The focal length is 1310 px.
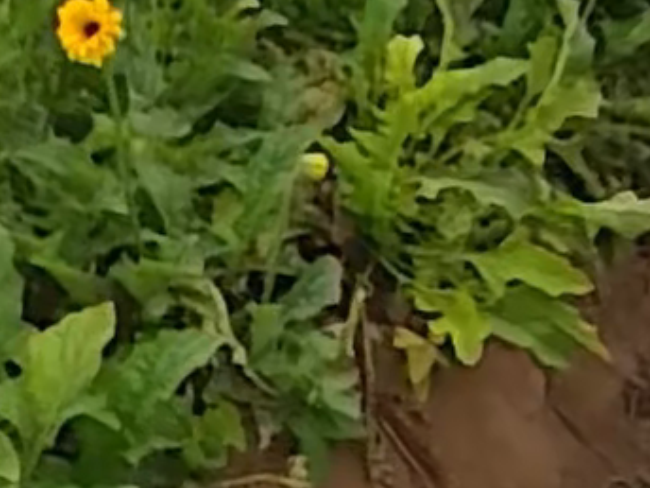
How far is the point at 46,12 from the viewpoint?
5.294ft

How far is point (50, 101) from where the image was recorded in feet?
5.459

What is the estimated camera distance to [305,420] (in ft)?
4.732

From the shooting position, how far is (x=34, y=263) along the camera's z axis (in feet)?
4.020

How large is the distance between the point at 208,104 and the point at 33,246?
47.8 cm

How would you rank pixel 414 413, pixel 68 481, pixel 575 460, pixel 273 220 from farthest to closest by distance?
pixel 575 460 > pixel 414 413 > pixel 273 220 > pixel 68 481

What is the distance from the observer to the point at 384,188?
4.847ft

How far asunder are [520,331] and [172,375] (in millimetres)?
483

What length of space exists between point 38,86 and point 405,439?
637 millimetres

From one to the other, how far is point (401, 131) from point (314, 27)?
0.395 metres

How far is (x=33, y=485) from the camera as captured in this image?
1.018 m

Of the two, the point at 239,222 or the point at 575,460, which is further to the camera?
the point at 575,460

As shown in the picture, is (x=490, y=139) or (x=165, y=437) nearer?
(x=165, y=437)

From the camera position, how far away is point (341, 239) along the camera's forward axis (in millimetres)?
1547

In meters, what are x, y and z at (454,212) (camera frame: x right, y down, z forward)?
(0.145, -0.035, 1.489)

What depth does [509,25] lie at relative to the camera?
73.33 inches

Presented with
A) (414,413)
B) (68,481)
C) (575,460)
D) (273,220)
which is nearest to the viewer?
(68,481)

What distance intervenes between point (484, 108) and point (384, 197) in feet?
0.691

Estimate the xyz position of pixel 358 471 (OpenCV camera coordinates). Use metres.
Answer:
(0.038, 0.259, 1.486)

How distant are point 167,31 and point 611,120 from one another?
0.604m

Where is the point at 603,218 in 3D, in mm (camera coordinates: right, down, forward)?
(323, -29, 1546)

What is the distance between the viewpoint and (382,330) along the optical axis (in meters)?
1.612

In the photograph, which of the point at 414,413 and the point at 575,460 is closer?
the point at 414,413
